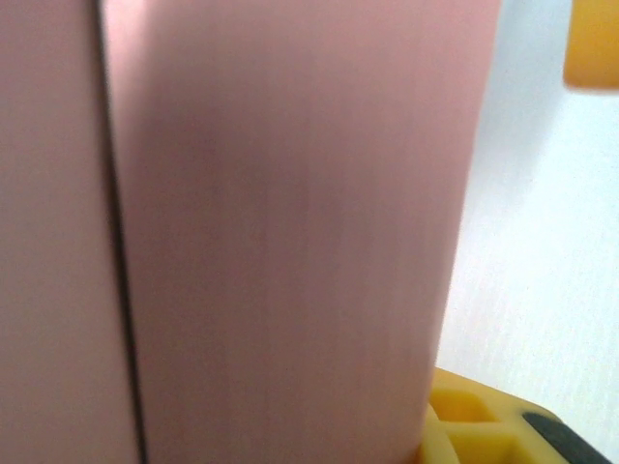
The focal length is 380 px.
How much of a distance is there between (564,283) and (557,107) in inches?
3.60

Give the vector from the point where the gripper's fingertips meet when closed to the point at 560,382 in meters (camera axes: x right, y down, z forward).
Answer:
(0.104, 0.028, 0.063)

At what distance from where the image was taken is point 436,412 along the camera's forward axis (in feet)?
0.21

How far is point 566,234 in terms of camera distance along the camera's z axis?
0.565 ft

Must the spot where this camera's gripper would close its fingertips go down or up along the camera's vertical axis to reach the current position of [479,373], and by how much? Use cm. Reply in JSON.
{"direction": "down", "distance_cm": 3.1}

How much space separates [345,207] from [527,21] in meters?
0.24

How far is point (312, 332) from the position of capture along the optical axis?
4.8 centimetres

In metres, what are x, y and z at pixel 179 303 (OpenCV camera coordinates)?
(-0.014, 0.008, 0.043)

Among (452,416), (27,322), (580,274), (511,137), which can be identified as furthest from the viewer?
(511,137)

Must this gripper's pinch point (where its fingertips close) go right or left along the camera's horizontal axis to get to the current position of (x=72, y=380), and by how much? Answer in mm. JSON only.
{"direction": "left", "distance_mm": 28}

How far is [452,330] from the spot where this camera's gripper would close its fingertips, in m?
0.12

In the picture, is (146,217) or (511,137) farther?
(511,137)

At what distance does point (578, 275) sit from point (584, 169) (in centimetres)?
5.1

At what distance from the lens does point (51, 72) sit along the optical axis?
0.110ft

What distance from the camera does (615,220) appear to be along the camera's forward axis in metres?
0.16

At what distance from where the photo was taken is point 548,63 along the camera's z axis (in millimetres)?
202

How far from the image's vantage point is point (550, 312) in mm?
166

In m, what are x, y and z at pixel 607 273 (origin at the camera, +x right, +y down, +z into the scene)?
(0.127, 0.017, 0.158)

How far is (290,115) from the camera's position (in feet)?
0.13

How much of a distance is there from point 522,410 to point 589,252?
0.443 ft

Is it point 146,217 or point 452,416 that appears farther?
point 452,416

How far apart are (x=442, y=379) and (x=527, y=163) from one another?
0.16 meters

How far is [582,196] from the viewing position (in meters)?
0.17

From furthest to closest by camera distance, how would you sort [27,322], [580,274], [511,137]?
[511,137] > [580,274] > [27,322]

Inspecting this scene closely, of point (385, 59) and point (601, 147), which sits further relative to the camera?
point (601, 147)

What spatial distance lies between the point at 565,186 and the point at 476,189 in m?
0.04

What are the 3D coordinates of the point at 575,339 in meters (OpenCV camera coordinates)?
(0.113, 0.045, 0.158)
